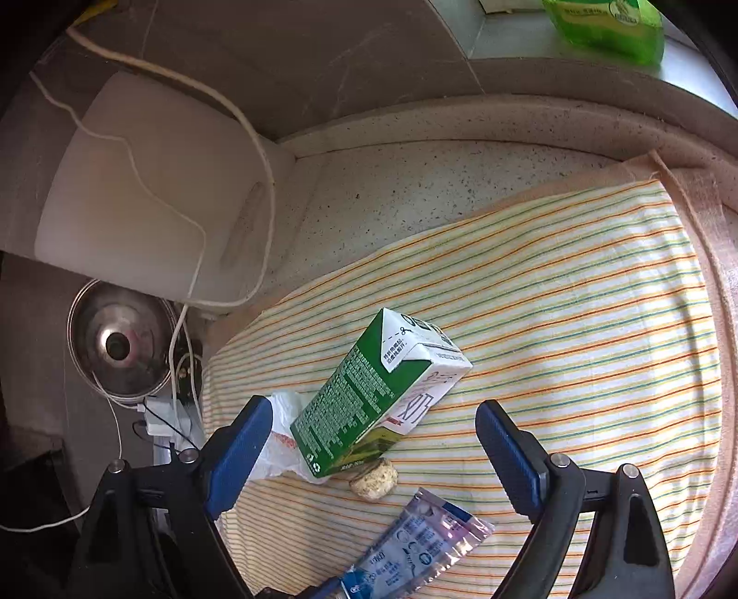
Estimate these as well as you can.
- i need the depth for the point at (584, 318)
Answer in m. No need to be exact.
- about 0.13 m
- i need the depth for the point at (536, 114)
Answer in m. No need to be exact.
- about 0.15 m
- i need the depth for the point at (455, 355)
Answer in m. No need to be exact.
- about 0.16 m
- i need the depth for the point at (399, 168)
Answer in m. No need to be exact.
- about 0.26 m
- i need the depth for the point at (330, 129)
Answer in m. No need to be exact.
- about 0.29 m
- i need the depth for the point at (404, 396)
Answer in m. No need to be exact.
- about 0.13 m
- Are the camera and the point at (463, 440) separated by more than 0.08 m? Answer yes or no.
- yes
- Not the pixel distance, the real one: how far is the point at (404, 396) from the point at (455, 355)? Answer in m. No need to be exact.
- about 0.04 m
